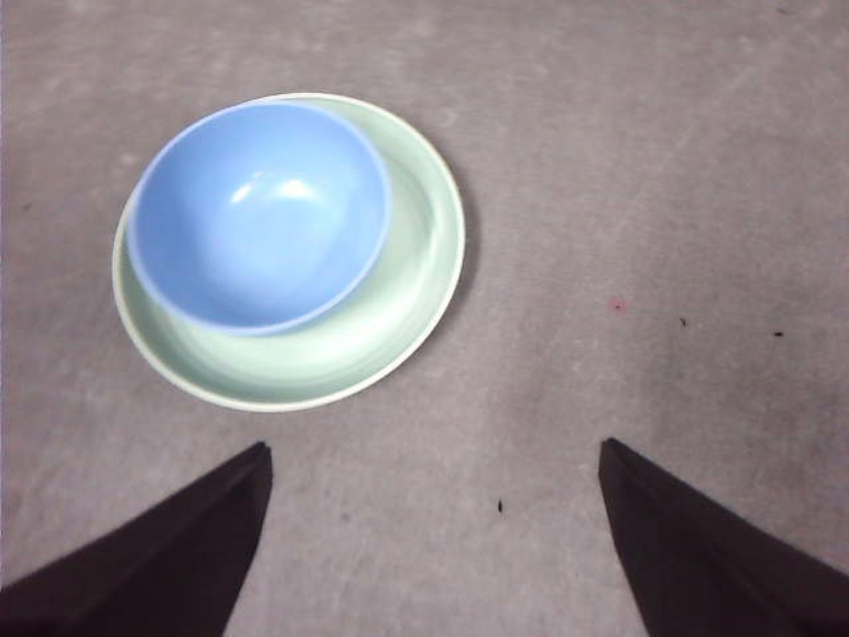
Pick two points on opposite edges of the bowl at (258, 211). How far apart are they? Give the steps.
Real span ≈ 13.6 cm
Opposite edges: (130, 218), (389, 218)
Span in pixels = 389 - 130 = 259 px
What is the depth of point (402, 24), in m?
0.428
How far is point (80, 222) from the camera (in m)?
0.378
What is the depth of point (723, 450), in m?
0.322
